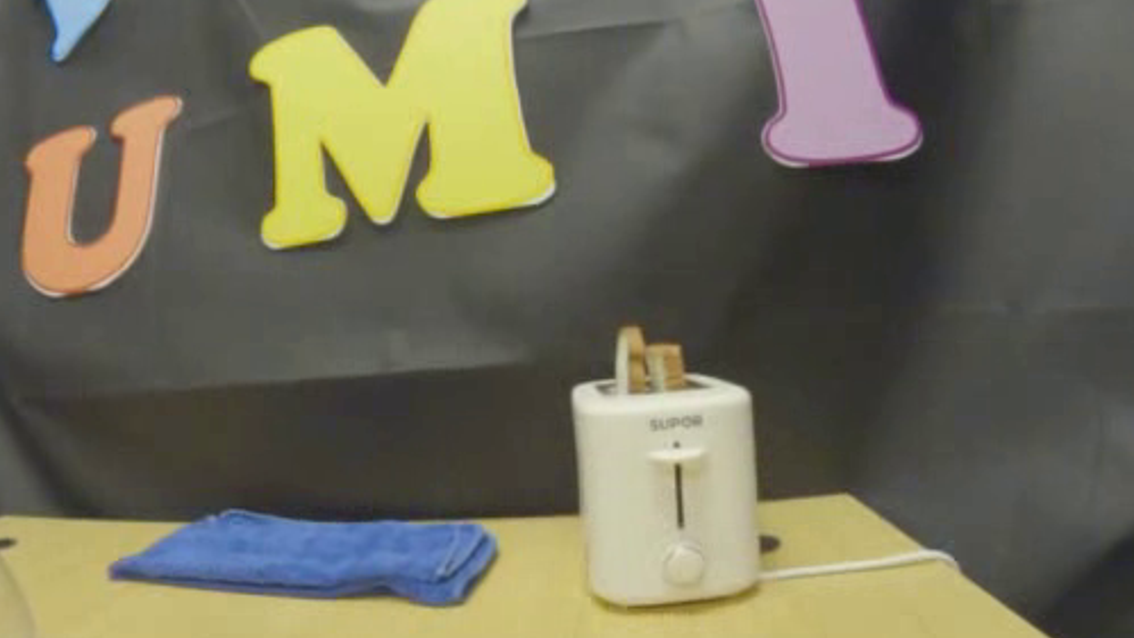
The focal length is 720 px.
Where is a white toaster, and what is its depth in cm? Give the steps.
Position in the image: (657, 439)
Edges: (581, 495), (755, 484)
Size in the image = √((755 − 581)² + (495 − 484)²) = 174 px
Real size ≈ 12.2 cm
Distance from the camera = focal length × real size / size in the image = 720 × 12.2 / 174 = 50.5 cm
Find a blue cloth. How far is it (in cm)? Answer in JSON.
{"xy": [255, 552], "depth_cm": 64.7}
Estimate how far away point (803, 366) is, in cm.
64.8
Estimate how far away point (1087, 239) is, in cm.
49.3
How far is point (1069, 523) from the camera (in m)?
0.540
